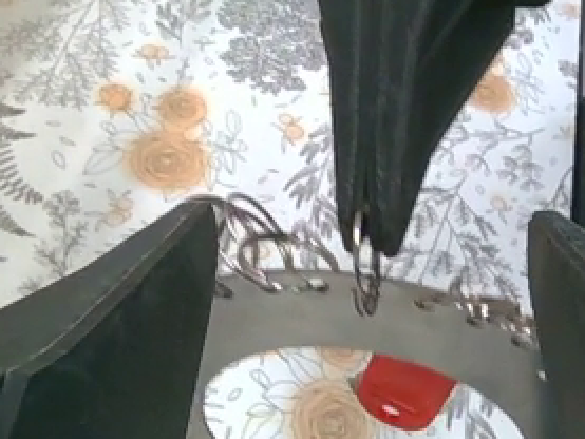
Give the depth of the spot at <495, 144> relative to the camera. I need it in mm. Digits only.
518
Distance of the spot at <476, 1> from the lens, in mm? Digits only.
187
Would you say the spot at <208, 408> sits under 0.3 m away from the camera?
nope
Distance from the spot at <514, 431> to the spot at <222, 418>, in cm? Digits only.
14.0
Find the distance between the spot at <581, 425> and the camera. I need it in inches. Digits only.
4.3
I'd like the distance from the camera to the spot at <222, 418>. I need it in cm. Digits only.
38.7
